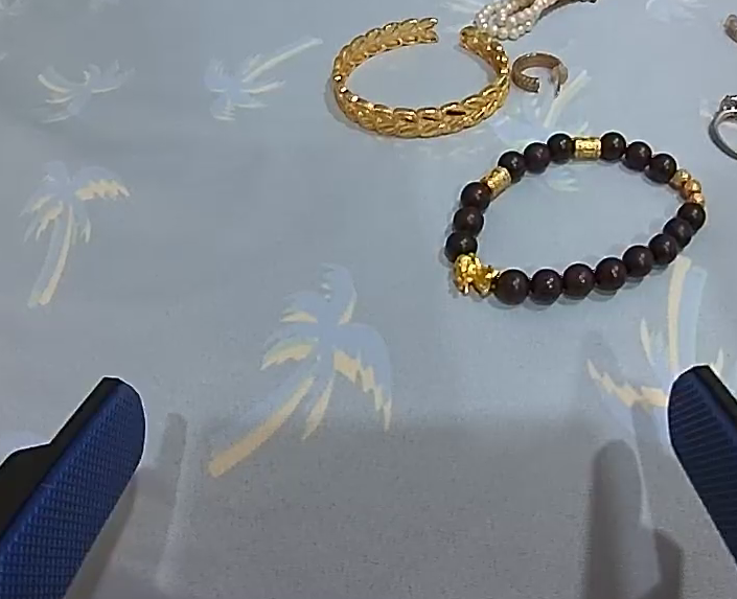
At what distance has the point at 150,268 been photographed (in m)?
0.17

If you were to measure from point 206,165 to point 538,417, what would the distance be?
12.6cm

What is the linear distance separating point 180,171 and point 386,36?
8.9 centimetres

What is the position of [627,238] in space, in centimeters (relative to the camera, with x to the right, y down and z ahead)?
(6.8, -1.4, 15.9)

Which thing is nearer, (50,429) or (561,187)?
(50,429)

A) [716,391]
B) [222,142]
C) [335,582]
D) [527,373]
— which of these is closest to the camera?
[716,391]

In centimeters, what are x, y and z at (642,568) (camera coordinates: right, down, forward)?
(5.3, 5.6, 11.4)

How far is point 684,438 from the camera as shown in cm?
10.7

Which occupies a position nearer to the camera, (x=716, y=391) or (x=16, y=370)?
(x=716, y=391)

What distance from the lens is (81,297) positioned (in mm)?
172

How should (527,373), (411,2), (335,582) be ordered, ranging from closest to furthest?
(335,582) < (527,373) < (411,2)

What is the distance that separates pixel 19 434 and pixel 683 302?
0.563ft

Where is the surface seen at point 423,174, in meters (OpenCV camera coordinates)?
(0.016, -0.036, 0.182)

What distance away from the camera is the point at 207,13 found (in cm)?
25.6

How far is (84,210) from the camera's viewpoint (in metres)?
0.19

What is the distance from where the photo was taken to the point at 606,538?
119 mm

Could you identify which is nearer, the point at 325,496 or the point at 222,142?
the point at 325,496

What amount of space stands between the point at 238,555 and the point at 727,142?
0.18m

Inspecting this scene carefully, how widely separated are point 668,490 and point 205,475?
100 mm

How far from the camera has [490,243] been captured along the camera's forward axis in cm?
16.5

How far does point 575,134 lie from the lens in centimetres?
18.3

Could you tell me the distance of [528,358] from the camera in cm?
14.5

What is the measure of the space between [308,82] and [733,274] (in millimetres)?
151
